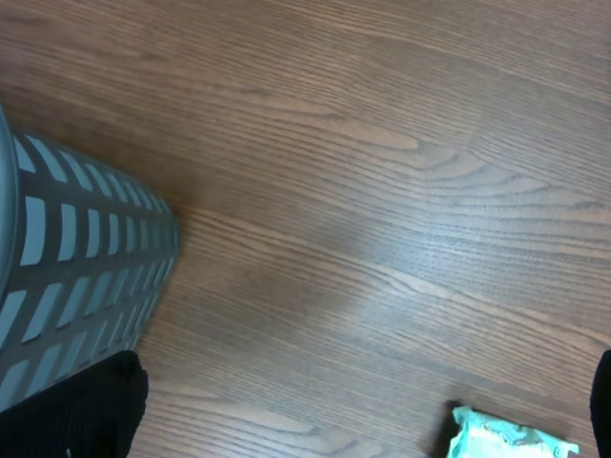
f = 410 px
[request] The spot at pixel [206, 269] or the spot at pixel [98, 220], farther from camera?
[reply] The spot at pixel [206, 269]
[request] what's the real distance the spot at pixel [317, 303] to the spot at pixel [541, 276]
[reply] 212 mm
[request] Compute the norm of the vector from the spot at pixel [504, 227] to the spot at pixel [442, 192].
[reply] 67 mm
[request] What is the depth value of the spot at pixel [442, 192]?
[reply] 377 mm
